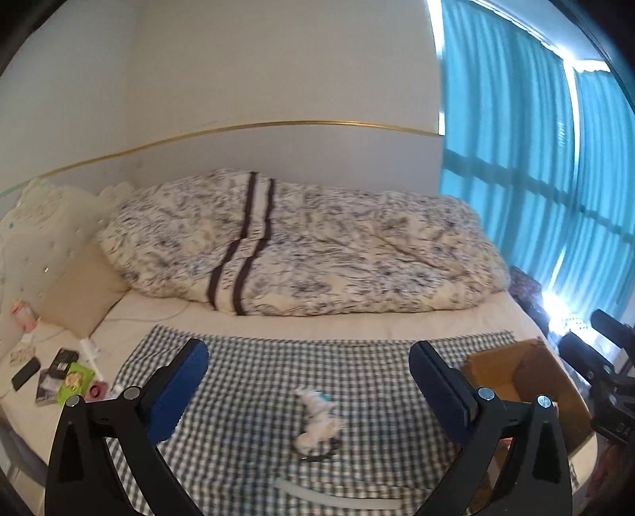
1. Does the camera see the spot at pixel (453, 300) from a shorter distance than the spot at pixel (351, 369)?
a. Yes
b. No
b
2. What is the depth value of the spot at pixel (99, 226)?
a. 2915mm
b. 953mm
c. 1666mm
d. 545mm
b
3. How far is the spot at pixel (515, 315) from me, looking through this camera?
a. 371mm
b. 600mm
b
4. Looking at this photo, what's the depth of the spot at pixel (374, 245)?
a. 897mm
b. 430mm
a
